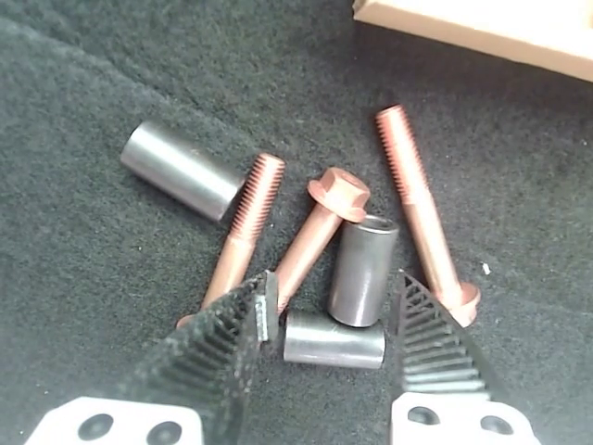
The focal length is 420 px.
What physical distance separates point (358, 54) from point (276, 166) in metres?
0.04

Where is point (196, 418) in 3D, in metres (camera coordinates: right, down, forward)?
(-0.017, 0.035, 0.073)

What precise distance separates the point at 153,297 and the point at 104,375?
44mm

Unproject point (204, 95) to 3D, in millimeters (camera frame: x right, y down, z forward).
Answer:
(-30, -42, 144)

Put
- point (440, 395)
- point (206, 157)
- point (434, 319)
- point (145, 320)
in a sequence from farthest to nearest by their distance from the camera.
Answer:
point (145, 320) > point (206, 157) > point (434, 319) > point (440, 395)

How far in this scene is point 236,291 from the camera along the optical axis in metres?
0.12

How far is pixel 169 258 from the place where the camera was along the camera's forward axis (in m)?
0.16

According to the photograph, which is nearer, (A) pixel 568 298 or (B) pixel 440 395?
(B) pixel 440 395

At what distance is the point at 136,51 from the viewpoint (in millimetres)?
141

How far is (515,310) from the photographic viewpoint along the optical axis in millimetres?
162

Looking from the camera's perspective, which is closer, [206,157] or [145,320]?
[206,157]

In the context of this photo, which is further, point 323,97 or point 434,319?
point 323,97

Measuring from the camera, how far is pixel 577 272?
0.514 ft

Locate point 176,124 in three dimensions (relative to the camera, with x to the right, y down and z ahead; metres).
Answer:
(-0.041, -0.032, 0.147)

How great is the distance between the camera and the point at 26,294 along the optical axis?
168 millimetres

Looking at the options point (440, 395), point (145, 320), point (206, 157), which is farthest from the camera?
point (145, 320)

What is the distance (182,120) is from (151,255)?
5.3cm

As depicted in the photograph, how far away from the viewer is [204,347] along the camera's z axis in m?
0.10

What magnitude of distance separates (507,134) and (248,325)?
107mm

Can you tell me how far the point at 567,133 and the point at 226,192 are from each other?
0.12 m

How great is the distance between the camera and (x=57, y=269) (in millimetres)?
164

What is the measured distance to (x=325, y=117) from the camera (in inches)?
5.68

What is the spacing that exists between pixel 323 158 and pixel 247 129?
2.8cm
